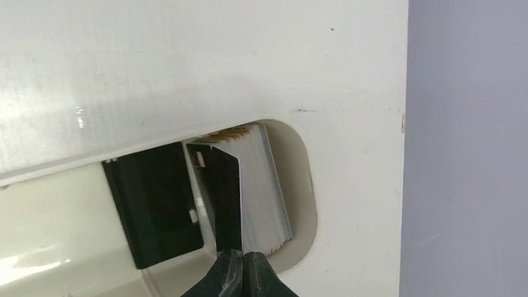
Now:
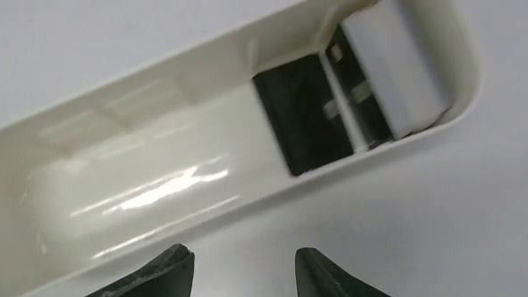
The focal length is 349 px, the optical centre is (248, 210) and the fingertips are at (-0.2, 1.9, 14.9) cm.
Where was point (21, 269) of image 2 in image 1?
out of view
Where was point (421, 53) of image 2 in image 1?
[277, 186]
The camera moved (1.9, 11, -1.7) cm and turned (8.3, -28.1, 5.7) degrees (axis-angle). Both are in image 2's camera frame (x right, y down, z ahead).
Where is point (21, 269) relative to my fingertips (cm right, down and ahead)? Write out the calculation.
Match in image 1: out of view, so can't triangulate
Depth ≈ 27.2 cm
Right of the camera ≈ -17.9 cm
Down from the camera ≈ 4.7 cm
From the fingertips = (right, down, depth) − fingertips = (-17.9, 4.7, 27.2) − (-0.2, 1.9, 14.9) = (-17.7, 2.8, 12.3) cm
Is that point where the fingertips would close? no
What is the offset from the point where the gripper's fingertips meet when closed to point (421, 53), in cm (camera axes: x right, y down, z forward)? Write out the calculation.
Match in image 1: (277, 186)
Lens distortion: small
With the camera's turn undone = (277, 186) rotated by (-8.3, 28.1, -5.7) degrees = (473, 225)
Shift in y = 225 − 53 = 172 px
Pixels from centre = 225 − 210 = 15 px
Depth = (focal length × move down − pixels from centre × move ahead) ÷ shift = (349 × 11 − 15 × (-1.7)) ÷ 172 = (3839 − (-25.5)) ÷ 172 = 3864.5 ÷ 172 = 22.5 cm
Right of the camera ≈ 11.3 cm
Down from the camera ≈ -10.2 cm
From the fingertips = (right, down, depth) − fingertips = (11.3, -10.2, 22.5) − (-0.2, 1.9, 14.9) = (11.5, -12.1, 7.6) cm
Is that point where the fingertips would close? no
